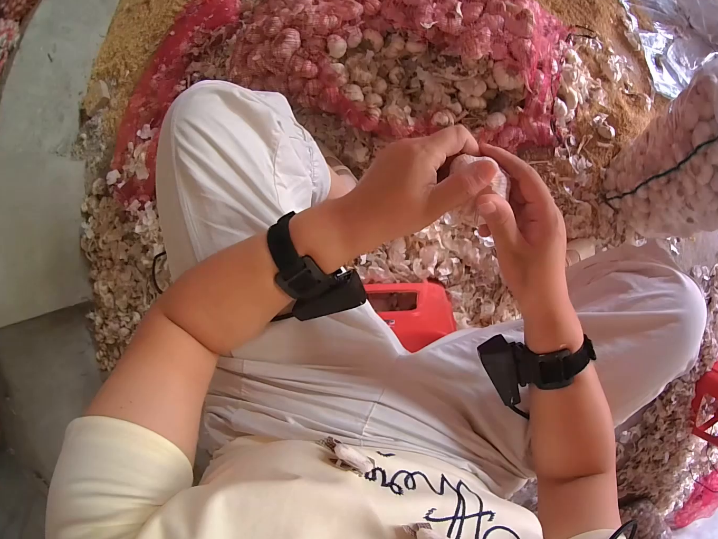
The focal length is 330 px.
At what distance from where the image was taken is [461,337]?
1.168ft

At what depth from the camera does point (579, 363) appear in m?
0.23

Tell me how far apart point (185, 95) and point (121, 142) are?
0.68 m

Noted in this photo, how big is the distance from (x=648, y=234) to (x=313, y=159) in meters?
0.78

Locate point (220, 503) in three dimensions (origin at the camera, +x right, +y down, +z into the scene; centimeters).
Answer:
(-8.1, 12.5, 13.1)

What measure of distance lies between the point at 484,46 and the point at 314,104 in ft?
1.21

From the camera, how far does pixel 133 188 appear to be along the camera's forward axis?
2.238ft

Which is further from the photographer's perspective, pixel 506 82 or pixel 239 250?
pixel 506 82

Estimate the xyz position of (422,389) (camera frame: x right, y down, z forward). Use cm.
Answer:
(6.4, 12.6, 31.9)

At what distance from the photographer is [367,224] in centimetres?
24.7

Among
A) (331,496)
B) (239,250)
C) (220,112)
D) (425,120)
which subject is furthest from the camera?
(425,120)

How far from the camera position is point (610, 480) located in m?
0.20

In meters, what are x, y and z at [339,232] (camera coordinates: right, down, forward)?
(-0.015, -0.028, 0.250)

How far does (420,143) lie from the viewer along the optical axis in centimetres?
22.6

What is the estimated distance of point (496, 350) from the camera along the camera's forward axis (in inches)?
10.62

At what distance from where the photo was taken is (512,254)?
0.744ft

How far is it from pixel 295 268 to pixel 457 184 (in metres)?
0.14

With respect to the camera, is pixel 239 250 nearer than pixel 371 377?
Yes

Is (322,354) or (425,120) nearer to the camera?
(322,354)

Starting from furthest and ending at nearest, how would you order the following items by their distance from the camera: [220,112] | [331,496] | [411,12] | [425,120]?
1. [425,120]
2. [411,12]
3. [220,112]
4. [331,496]

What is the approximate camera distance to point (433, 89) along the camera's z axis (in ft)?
1.93

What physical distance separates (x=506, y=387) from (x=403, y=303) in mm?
392

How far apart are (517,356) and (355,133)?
0.60 metres
